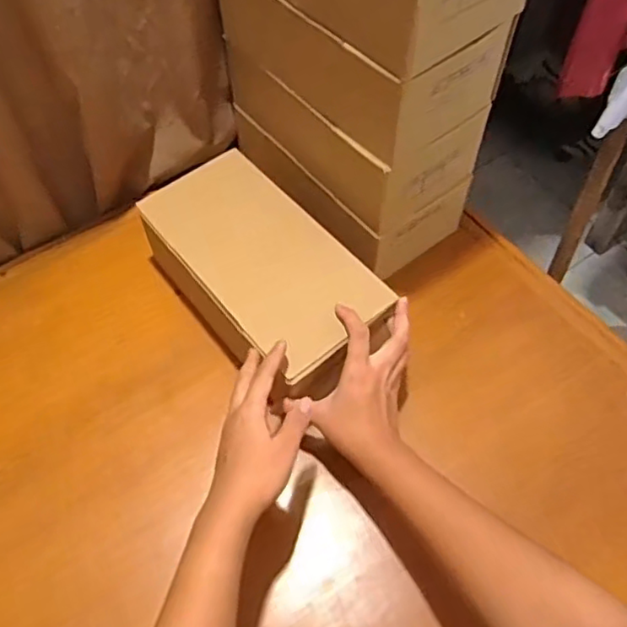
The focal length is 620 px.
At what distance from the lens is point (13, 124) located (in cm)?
61.2

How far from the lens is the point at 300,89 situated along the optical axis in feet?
1.923

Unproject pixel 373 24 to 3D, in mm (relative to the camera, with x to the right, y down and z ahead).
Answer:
(46, -222, 460)

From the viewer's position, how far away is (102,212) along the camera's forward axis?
0.777m

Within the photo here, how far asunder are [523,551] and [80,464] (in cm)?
41.6

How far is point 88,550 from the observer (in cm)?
57.9

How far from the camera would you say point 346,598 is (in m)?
0.555

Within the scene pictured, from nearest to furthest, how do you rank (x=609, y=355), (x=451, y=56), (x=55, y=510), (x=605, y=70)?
(x=451, y=56) → (x=55, y=510) → (x=609, y=355) → (x=605, y=70)

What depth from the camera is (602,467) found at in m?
0.616

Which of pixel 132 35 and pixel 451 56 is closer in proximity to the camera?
pixel 451 56

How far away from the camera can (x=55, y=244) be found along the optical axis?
761 mm

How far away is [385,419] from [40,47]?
46.5 centimetres

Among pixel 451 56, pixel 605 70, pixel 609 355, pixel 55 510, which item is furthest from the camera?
pixel 605 70

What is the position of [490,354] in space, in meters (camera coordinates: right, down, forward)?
(0.187, 0.041, 0.678)

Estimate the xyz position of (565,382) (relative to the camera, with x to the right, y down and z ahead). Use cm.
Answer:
(25.6, 6.8, 65.7)

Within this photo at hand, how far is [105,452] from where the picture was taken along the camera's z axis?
625mm

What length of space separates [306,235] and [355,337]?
13.5 cm

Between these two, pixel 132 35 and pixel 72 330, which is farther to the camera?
pixel 72 330

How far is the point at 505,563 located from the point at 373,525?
175 mm

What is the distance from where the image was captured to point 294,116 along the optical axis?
63.4 centimetres

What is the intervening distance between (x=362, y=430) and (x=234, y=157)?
0.339m

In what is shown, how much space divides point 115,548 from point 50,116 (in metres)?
0.442

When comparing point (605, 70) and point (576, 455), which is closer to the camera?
point (576, 455)
